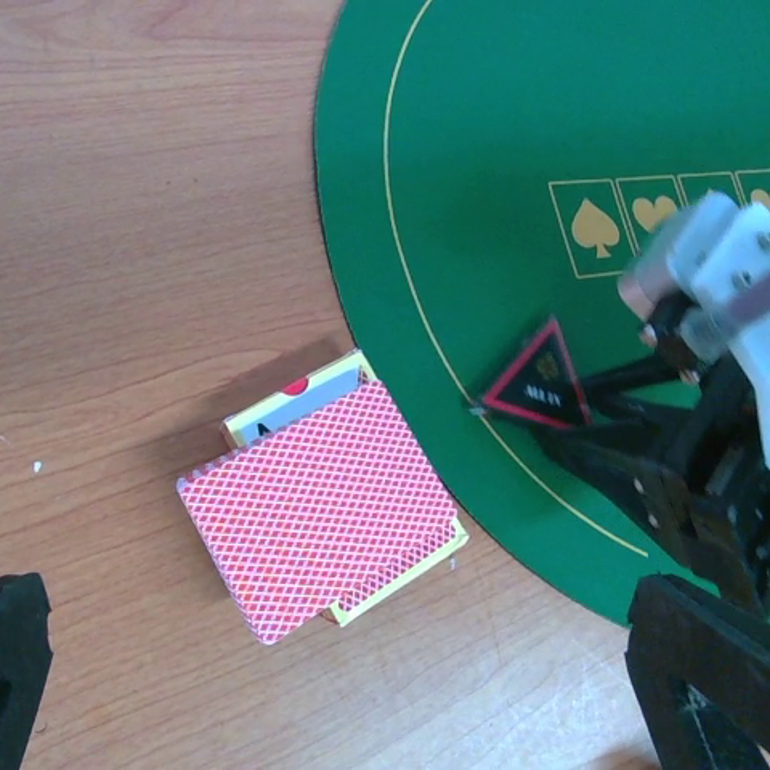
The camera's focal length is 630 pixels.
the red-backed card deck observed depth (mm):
232
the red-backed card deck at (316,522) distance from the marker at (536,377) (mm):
133
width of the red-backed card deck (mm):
89
